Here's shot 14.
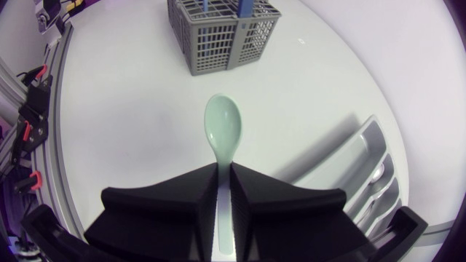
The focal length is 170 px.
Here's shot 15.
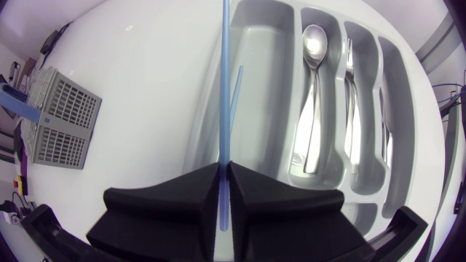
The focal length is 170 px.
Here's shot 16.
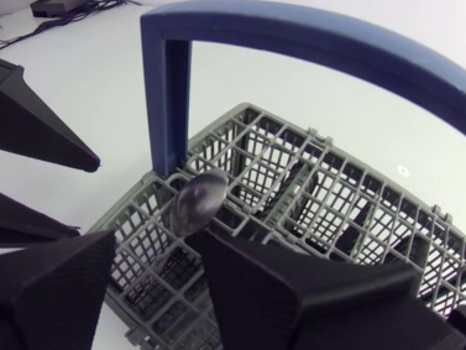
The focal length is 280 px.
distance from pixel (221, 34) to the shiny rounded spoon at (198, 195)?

8.7 centimeters.

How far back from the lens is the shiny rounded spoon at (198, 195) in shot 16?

14.0 centimeters.

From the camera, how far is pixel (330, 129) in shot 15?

16.5 centimeters.

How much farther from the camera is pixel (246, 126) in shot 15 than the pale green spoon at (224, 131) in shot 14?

9.1 centimeters.

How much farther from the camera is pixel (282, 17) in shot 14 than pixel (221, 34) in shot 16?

34.8 centimeters.

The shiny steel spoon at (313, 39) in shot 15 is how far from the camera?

18.1 centimeters.

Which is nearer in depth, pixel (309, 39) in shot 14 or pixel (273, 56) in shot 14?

Pixel (273, 56) in shot 14.

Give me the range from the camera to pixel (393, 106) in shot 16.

41.5 centimeters.

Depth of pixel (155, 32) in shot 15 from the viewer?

26.5 centimeters.

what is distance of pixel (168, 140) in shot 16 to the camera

12.4 centimeters.

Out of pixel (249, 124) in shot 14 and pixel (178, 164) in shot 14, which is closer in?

Pixel (178, 164) in shot 14.

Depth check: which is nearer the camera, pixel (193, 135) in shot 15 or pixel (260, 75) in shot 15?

Pixel (193, 135) in shot 15.

